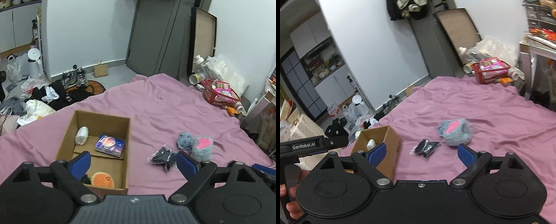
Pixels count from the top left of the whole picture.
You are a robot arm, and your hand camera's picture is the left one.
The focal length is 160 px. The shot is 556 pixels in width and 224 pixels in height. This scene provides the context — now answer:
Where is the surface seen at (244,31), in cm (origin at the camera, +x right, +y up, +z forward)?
(72.0, 54.5, 74.8)

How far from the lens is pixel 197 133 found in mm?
513

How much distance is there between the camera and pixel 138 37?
1.49 meters

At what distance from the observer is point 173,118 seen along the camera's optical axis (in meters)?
0.55

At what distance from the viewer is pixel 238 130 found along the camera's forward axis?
21.65 inches

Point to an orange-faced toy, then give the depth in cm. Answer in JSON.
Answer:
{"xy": [102, 179], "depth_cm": 31.0}

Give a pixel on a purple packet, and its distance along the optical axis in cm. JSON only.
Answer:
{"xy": [109, 145], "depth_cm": 39.1}

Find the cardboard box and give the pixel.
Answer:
(126, 143)

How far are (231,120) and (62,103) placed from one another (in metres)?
0.94

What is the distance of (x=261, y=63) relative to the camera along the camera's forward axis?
0.74m

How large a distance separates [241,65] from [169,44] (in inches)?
25.82

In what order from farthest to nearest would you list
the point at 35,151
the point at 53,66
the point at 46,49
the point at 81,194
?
the point at 53,66 → the point at 46,49 → the point at 35,151 → the point at 81,194

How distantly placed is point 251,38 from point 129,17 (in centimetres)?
116.4

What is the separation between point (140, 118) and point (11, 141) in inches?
16.92

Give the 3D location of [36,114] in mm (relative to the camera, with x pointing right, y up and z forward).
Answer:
(-515, -8, 658)

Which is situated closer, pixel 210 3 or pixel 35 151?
pixel 35 151

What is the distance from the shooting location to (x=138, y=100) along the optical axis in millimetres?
585

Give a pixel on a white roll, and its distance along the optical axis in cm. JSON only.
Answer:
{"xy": [81, 135], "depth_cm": 38.0}

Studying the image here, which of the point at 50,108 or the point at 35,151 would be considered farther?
the point at 50,108

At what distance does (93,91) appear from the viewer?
1.29 metres

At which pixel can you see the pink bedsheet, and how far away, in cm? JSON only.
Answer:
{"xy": [167, 107], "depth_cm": 58.4}

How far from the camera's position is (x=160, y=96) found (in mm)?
616
